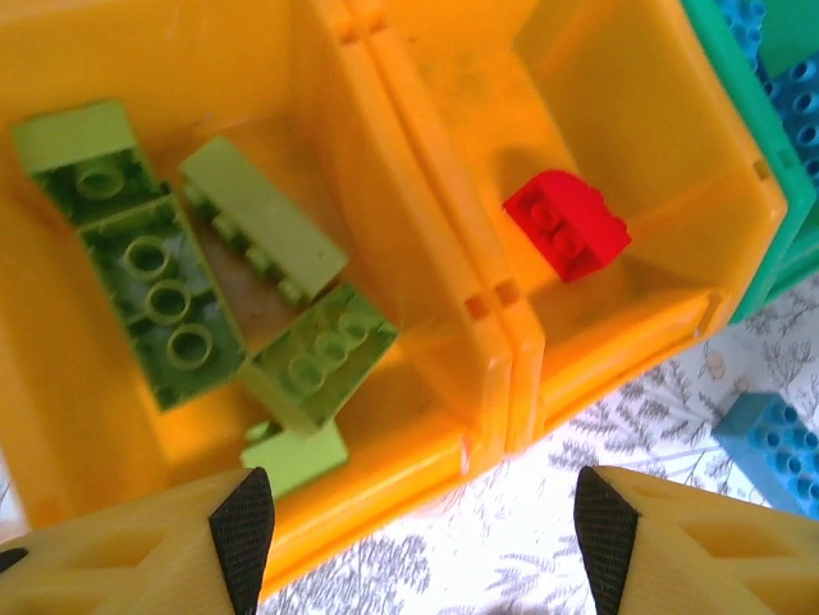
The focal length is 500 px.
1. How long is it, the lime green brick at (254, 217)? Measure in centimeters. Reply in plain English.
I make the lime green brick at (254, 217) about 6 cm.
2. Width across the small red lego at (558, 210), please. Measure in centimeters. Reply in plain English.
I'd estimate 5 cm.
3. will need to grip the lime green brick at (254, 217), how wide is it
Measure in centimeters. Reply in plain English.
It's about 3 cm across.
